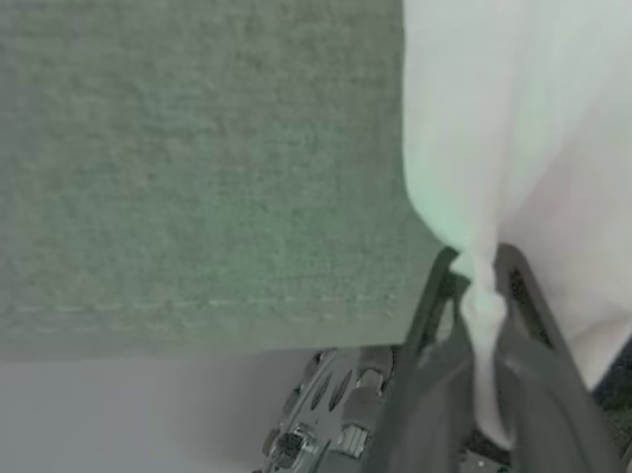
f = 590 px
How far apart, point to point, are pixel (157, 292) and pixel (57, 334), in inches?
0.8

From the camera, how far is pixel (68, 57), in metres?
0.089

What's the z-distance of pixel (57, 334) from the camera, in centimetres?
11.9

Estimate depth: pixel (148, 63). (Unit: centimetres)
8.9

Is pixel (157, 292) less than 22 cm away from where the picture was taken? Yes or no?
yes

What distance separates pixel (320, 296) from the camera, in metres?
0.113

